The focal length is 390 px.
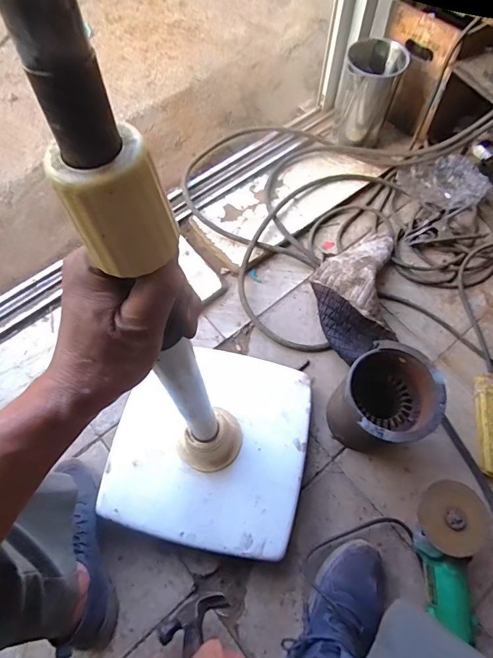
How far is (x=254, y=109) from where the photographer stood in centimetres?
105.9

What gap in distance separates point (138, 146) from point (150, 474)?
0.586 m

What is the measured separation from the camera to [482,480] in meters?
0.686

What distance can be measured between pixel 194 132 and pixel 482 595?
3.666 ft

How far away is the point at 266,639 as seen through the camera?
23.96 inches

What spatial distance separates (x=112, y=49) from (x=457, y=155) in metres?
0.956

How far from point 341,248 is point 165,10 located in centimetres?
91.0

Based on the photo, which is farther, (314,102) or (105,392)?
(314,102)

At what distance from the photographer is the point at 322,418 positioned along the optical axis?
2.439ft

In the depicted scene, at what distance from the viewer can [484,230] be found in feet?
2.977

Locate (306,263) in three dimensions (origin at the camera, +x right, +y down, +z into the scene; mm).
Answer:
(135, -147, 881)

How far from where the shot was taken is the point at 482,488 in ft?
2.239

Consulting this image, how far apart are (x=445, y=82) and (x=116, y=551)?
3.738 feet

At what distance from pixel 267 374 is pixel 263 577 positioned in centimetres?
33.3

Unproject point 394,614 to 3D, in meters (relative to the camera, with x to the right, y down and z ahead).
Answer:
(0.184, 0.356, 0.490)

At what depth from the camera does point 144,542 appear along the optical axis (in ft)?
2.188

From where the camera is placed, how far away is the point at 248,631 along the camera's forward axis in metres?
0.612

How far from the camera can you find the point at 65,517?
0.540 m

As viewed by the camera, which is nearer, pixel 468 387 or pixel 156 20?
pixel 468 387

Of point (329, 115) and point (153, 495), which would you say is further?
point (329, 115)

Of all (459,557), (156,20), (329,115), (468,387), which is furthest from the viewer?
(156,20)

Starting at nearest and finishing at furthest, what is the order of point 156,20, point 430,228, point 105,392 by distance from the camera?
1. point 105,392
2. point 430,228
3. point 156,20

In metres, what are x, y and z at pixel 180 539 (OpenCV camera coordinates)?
(-0.101, 0.324, 0.606)
